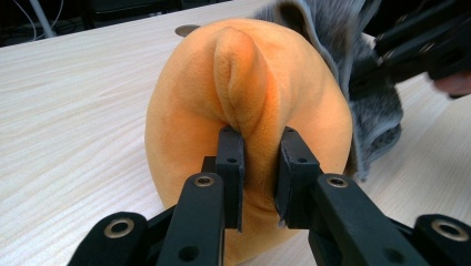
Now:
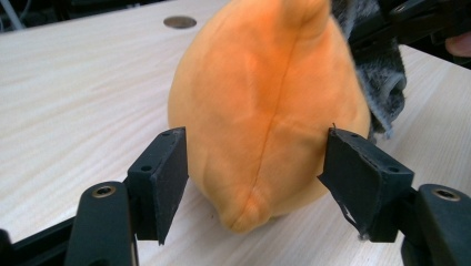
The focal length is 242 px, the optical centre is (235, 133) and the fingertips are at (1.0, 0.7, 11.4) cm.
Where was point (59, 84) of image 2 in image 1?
[72, 90]
